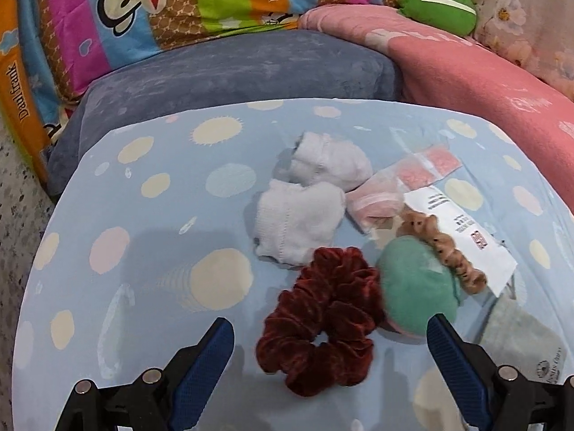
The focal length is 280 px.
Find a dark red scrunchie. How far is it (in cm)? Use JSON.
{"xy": [336, 297], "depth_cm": 15.7}
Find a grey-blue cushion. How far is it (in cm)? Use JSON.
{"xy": [276, 64], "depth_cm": 46.2}
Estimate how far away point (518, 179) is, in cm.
29.3
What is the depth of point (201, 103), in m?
0.364
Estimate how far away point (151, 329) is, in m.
0.151
